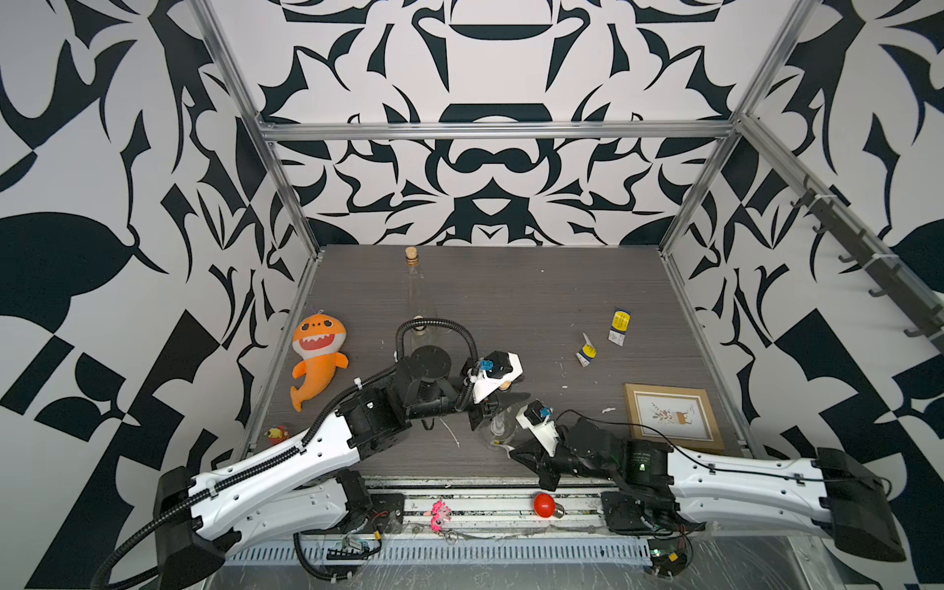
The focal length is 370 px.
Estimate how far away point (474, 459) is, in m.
0.826
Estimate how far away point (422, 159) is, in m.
1.027
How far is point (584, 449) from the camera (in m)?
0.577
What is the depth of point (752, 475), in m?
0.503
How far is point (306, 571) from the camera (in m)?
0.690
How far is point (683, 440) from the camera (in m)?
0.848
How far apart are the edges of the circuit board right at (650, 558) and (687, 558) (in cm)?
6.7
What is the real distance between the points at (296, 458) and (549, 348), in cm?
69.1
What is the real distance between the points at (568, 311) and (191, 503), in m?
0.901
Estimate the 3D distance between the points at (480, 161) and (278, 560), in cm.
100.9
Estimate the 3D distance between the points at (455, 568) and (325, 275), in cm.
87.8
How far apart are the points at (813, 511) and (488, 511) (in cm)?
53.3
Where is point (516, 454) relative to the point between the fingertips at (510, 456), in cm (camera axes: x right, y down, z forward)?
1.1, -1.2, -1.9
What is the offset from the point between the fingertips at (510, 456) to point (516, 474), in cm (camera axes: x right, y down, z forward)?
2.1, 7.0, 6.5
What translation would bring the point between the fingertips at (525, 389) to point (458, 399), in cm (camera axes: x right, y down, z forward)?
-11.0, -0.5, -7.1
